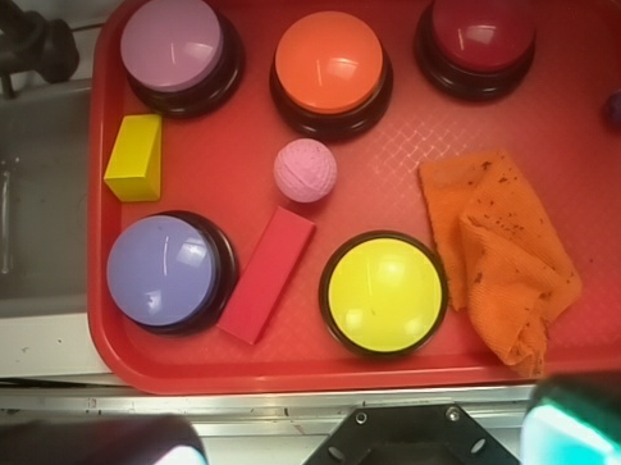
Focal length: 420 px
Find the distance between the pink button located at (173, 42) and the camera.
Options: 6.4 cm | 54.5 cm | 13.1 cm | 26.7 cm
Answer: 26.7 cm
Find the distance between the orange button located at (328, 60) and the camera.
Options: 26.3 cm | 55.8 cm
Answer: 26.3 cm
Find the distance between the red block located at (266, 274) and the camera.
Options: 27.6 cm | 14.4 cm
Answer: 27.6 cm
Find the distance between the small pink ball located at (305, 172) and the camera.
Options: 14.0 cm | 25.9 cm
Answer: 25.9 cm
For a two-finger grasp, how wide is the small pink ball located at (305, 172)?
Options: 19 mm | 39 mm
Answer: 39 mm
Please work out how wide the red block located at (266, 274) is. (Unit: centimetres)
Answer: 2.7 cm
